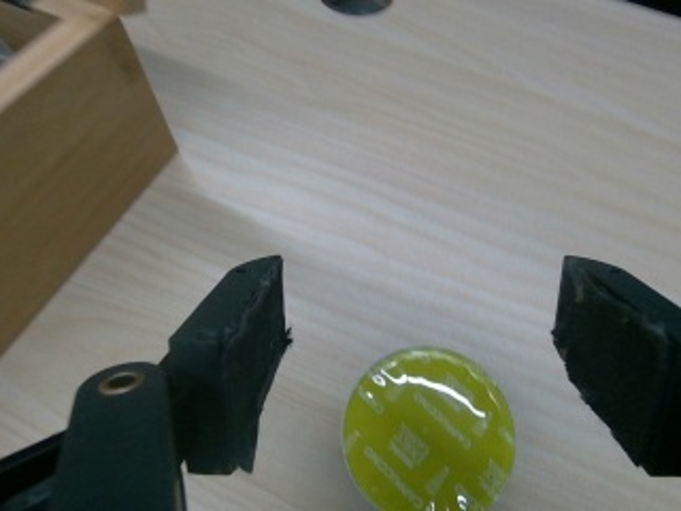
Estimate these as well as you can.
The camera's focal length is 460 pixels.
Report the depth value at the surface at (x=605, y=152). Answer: 24.0 cm
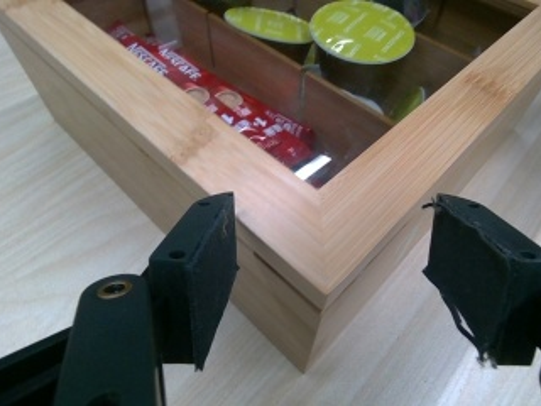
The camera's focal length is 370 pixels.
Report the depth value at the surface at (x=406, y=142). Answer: 12.1 cm
